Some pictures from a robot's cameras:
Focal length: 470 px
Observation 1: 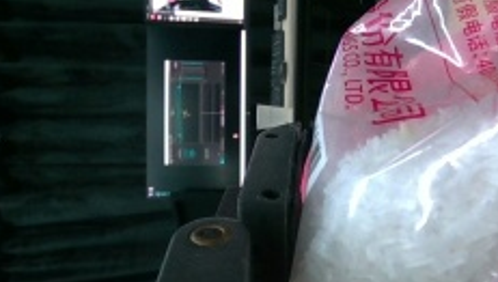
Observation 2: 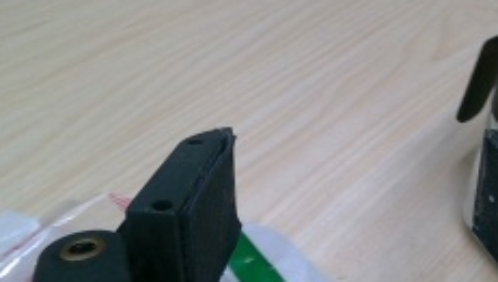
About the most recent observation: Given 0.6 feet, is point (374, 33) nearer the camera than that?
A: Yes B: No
B

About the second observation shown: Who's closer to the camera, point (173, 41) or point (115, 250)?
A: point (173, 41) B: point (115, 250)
B

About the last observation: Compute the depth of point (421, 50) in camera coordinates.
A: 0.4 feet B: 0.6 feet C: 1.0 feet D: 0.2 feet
C

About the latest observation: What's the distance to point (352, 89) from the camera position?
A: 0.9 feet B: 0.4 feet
A

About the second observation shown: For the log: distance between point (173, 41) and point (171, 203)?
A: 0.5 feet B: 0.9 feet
B

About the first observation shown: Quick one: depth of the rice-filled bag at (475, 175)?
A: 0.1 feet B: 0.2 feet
B

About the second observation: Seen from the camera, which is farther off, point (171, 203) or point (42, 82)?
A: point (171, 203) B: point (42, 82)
B

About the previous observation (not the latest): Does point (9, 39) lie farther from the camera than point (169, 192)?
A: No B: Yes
B

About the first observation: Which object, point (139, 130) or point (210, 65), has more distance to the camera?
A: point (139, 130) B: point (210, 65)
A

